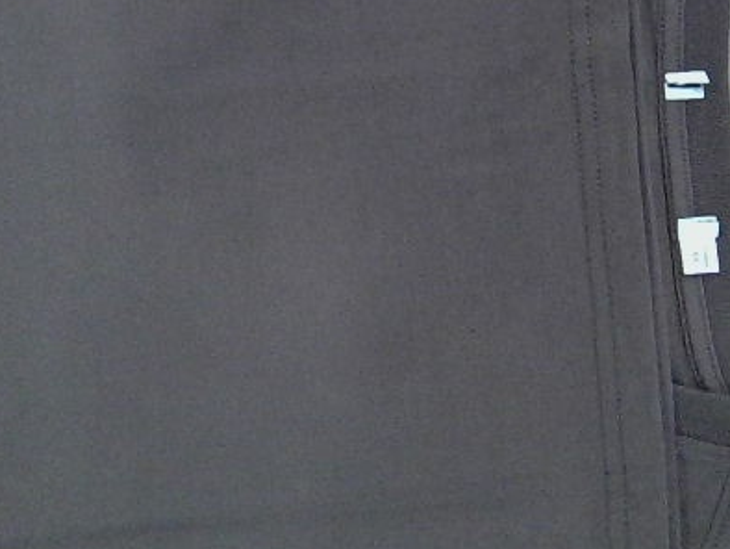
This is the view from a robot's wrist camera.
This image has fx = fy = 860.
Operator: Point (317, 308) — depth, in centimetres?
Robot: About 32.1cm.
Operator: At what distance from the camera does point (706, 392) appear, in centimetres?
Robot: 28.5cm from the camera.
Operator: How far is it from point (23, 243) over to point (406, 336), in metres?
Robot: 0.160m or so.
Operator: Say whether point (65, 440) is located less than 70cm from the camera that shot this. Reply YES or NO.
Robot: YES
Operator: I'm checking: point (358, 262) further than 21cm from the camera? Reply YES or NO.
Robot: YES
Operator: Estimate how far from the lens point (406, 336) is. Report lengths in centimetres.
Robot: 31.3cm.
